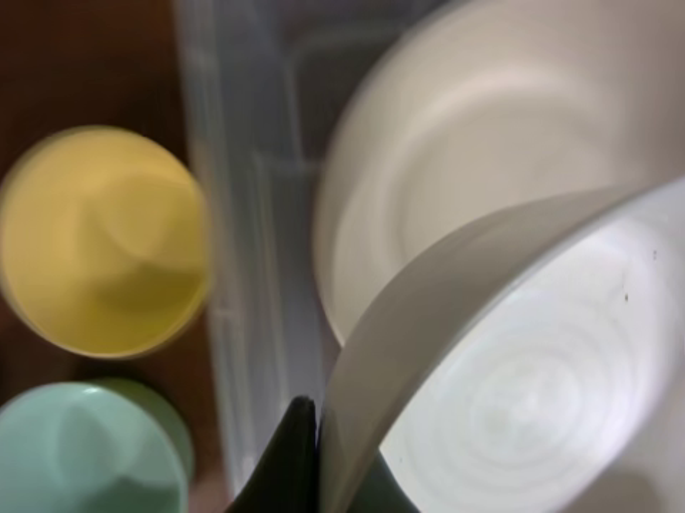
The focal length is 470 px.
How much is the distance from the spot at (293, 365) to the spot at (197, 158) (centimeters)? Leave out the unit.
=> 13.8
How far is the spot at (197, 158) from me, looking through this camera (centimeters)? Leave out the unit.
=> 27.8
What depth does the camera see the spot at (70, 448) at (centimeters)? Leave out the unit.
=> 29.0
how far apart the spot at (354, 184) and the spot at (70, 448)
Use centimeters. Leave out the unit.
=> 25.1
